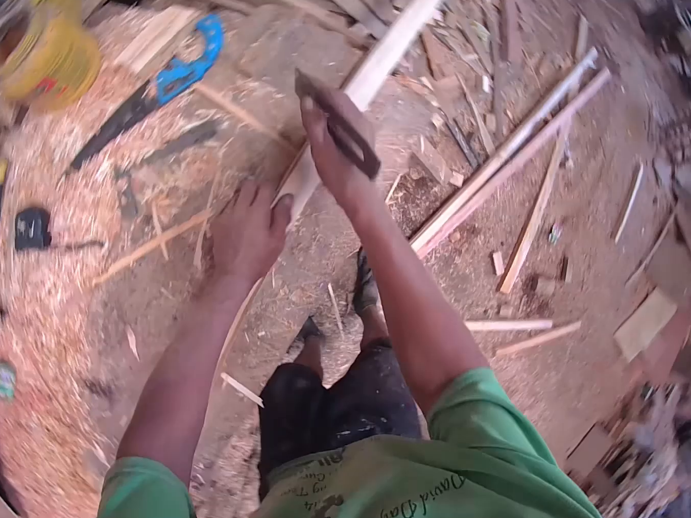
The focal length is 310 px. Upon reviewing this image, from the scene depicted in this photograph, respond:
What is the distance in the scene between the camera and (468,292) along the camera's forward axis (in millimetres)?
1386

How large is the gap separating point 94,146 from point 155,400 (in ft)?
1.411

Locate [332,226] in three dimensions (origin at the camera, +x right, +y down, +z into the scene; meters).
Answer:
(-0.020, -0.052, 0.500)

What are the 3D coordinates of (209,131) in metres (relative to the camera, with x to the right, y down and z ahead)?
(-0.203, -0.200, 0.418)

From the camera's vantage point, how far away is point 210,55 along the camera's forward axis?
39.9cm

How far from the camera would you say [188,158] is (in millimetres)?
417

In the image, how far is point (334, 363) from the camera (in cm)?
127.7

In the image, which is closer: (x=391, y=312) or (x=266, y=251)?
(x=391, y=312)

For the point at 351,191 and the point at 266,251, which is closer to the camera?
the point at 351,191

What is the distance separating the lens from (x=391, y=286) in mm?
343

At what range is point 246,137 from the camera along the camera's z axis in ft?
1.407

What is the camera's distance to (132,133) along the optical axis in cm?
39.5

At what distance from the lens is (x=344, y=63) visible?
1.453 feet

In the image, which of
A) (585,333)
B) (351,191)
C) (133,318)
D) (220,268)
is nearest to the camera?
(351,191)

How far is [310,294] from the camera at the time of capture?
50.2cm

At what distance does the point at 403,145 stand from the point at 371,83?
116 mm

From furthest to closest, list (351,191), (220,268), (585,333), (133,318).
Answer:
(585,333) > (133,318) > (220,268) > (351,191)

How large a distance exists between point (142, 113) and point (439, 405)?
1.932 feet

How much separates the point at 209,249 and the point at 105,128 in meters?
0.295

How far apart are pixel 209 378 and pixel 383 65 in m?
0.517

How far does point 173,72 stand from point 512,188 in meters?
1.442

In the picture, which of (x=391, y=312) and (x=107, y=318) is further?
(x=107, y=318)

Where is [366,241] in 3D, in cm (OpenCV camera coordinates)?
(2.3, -2.0, 35.5)
